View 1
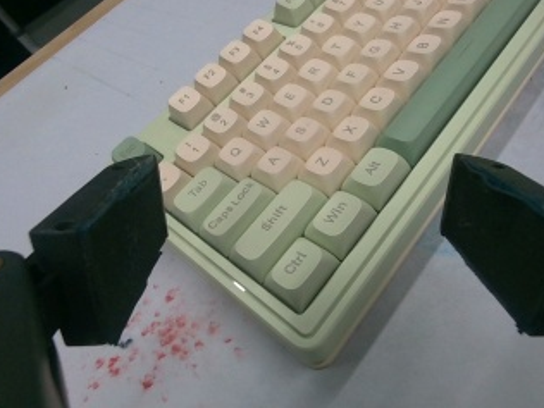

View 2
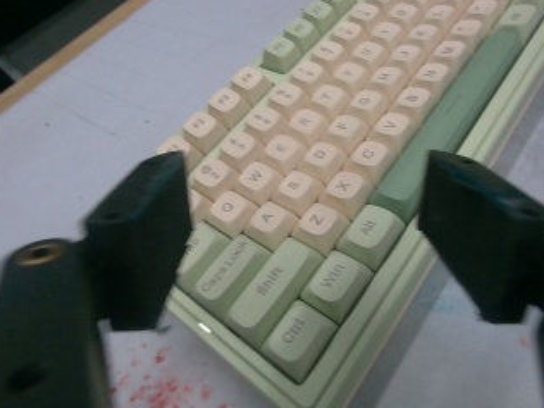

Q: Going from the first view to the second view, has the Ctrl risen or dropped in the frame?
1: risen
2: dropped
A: 2
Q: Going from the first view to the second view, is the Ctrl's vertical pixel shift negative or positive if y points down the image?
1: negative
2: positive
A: 2
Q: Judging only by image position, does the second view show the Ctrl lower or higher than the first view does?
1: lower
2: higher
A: 1
